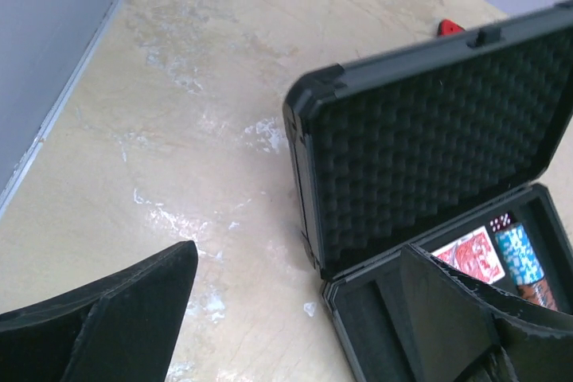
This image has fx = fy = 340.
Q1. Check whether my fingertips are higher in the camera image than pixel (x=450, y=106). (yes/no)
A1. No

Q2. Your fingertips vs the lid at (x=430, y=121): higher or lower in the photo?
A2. Lower

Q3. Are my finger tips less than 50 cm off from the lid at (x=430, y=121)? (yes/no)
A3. Yes

